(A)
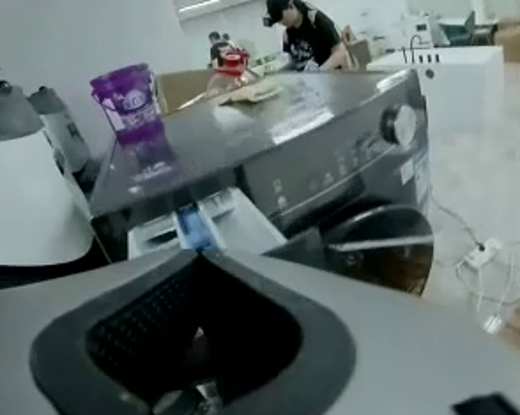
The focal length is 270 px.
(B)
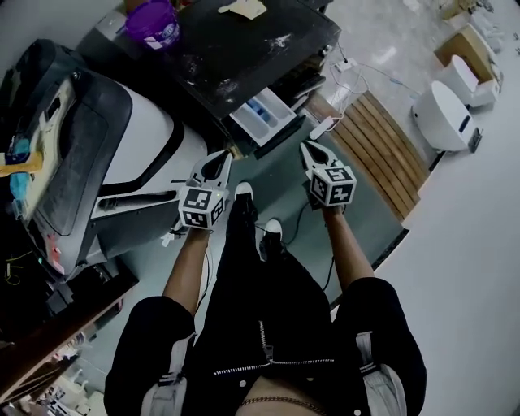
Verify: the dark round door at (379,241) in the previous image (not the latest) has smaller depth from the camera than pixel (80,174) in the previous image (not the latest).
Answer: yes
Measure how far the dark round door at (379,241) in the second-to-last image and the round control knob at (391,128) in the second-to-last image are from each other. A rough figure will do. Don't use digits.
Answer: eighteen centimetres
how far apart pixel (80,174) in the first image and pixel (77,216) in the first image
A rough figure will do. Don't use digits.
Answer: sixty-seven centimetres
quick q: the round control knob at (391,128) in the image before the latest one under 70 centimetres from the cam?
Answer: yes
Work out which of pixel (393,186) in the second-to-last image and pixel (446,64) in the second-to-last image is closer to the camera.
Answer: pixel (393,186) in the second-to-last image
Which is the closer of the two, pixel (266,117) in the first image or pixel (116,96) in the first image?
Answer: pixel (266,117) in the first image
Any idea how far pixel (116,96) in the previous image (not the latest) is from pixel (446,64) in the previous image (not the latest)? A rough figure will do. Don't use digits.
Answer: three hundred seven centimetres
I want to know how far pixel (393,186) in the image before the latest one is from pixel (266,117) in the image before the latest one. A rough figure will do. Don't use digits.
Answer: twenty-six centimetres
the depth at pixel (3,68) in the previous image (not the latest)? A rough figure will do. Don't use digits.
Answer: ninety-five centimetres
